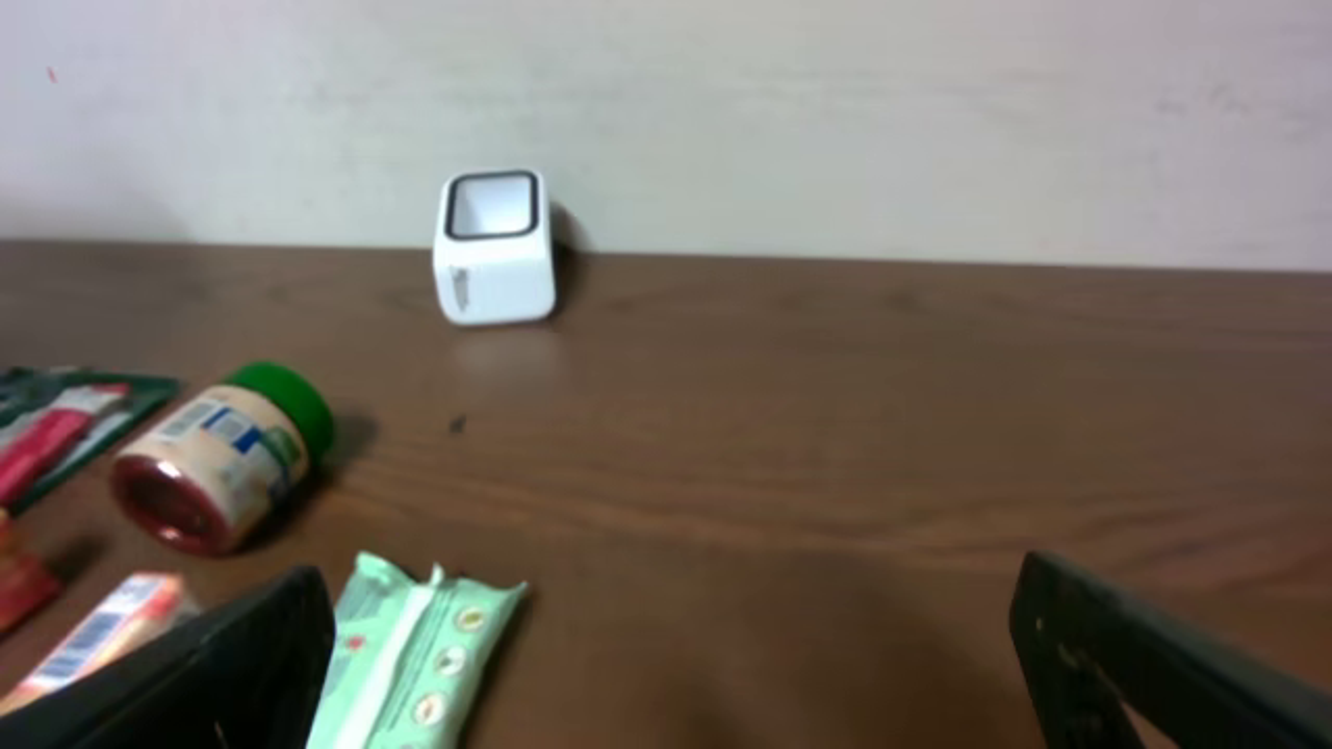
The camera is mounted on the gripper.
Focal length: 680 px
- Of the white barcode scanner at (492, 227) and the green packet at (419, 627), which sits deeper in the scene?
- the white barcode scanner
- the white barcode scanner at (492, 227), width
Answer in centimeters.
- 8.6 centimeters
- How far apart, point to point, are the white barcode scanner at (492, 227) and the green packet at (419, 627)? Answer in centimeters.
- 33.5 centimeters
